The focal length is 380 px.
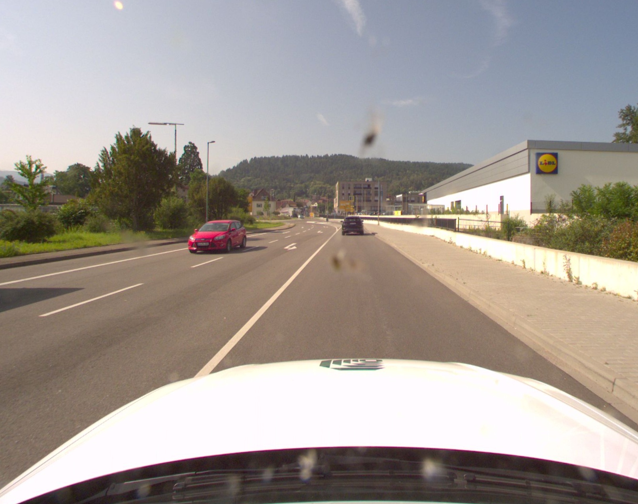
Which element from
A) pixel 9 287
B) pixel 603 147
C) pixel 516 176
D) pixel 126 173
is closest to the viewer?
pixel 9 287

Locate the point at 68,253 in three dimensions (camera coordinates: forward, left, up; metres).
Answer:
(17.90, 10.99, 0.03)

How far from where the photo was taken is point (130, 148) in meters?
26.8

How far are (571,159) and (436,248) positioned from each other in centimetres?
2486

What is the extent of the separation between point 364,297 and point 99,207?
2415cm

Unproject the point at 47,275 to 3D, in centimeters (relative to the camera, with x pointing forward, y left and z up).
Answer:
(1182, 780, -61)

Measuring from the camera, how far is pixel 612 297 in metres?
6.46

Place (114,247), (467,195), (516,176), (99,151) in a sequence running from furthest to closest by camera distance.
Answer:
1. (467,195)
2. (516,176)
3. (99,151)
4. (114,247)

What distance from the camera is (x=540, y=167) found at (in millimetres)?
33417

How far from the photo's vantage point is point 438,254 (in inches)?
590

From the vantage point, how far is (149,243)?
24.2 m

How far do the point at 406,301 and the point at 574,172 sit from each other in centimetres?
3529

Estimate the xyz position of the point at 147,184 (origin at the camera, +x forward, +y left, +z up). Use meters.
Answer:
(29.06, 12.63, 4.99)

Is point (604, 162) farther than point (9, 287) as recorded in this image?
Yes

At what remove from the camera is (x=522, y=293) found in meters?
7.01

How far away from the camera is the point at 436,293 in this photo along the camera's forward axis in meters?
7.64

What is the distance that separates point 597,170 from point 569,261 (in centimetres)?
3301

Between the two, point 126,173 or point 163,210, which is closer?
point 126,173

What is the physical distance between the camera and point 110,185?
26906 millimetres

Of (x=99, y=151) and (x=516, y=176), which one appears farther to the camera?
(x=516, y=176)

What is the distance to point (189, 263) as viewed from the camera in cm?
1426

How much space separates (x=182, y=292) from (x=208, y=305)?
1.65 meters

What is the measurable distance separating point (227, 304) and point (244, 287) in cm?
181
